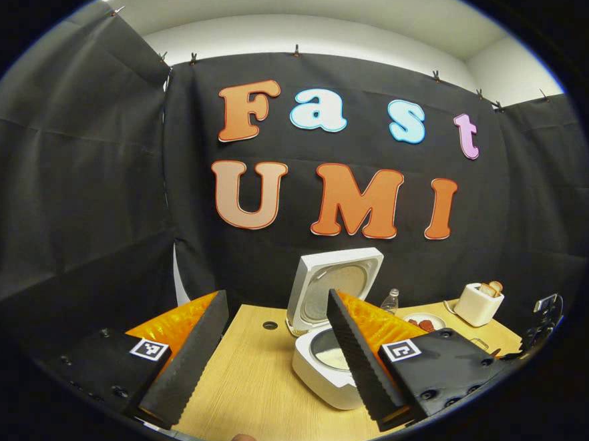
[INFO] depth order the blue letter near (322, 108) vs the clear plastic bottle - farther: The blue letter
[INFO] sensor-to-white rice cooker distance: 32.6 centimetres
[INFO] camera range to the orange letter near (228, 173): 84.3 centimetres
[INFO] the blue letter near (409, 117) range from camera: 70.6 centimetres
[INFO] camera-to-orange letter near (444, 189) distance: 70.7 centimetres
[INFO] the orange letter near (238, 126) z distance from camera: 80.9 centimetres
